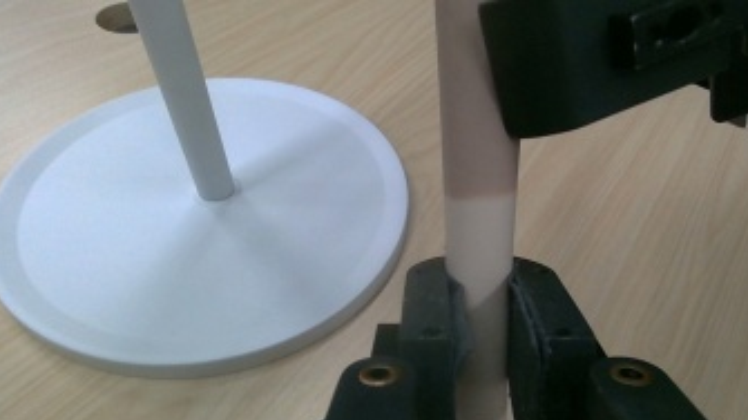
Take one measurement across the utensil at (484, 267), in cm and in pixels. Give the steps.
Real size ≈ 1.2 cm
Endpoints: (447, 268), (512, 267)
Size in the image = √((512 − 447)² + (268 − 267)²) = 65 px
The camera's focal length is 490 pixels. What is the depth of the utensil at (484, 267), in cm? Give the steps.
Distance from the camera = focal length × real size / size in the image = 490 × 1.2 / 65 = 9.0 cm
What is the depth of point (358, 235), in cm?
25.8
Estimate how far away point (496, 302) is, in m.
0.094
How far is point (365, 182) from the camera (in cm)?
28.2
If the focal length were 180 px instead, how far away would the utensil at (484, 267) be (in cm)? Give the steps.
Distance from the camera = focal length × real size / size in the image = 180 × 1.2 / 65 = 3.3 cm
